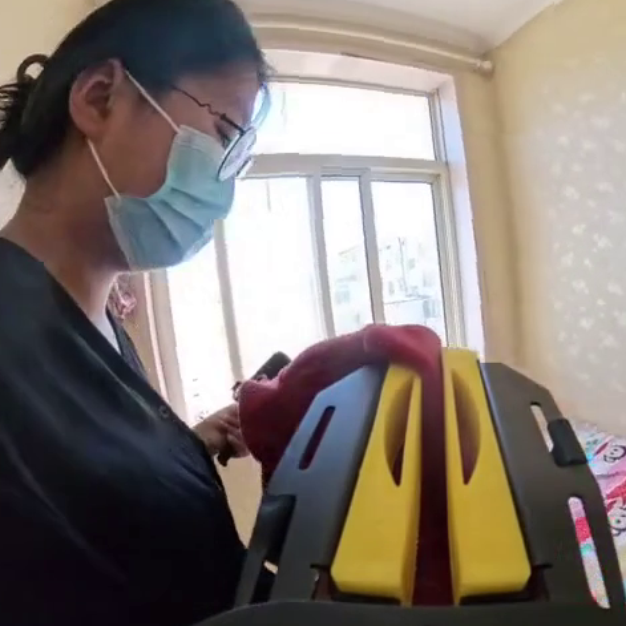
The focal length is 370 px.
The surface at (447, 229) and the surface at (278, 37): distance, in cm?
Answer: 173.7cm
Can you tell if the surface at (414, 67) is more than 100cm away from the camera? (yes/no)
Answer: Yes
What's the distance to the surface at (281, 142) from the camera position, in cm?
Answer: 234.4cm
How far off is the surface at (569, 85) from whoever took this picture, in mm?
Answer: 1663mm
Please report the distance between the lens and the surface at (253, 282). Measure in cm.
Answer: 219.3cm
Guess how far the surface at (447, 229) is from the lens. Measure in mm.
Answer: 2495mm
